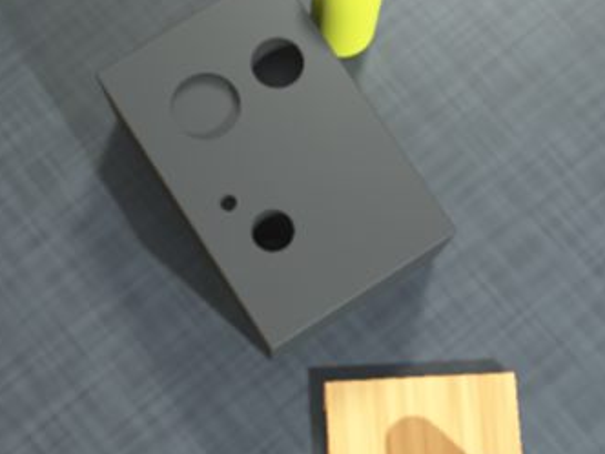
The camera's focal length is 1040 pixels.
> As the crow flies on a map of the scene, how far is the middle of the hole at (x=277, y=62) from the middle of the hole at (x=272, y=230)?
Roughly 0.064 m
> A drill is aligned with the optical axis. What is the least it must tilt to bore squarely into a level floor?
Roughly 12 degrees
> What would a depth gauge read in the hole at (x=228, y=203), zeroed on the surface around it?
Roughly 0.007 m
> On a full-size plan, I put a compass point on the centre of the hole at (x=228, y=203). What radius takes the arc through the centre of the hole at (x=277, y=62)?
Roughly 0.057 m
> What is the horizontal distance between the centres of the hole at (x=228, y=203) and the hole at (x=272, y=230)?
Roughly 0.019 m
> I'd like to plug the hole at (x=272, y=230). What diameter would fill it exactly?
Roughly 0.016 m
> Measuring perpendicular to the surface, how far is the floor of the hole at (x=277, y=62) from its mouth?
Roughly 0.017 m
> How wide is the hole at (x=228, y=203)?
Roughly 0.006 m
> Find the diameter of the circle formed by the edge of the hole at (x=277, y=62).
Roughly 0.020 m
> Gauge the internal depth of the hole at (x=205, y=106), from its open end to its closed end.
Roughly 0.004 m
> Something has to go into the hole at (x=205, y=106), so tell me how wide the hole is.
Roughly 0.026 m
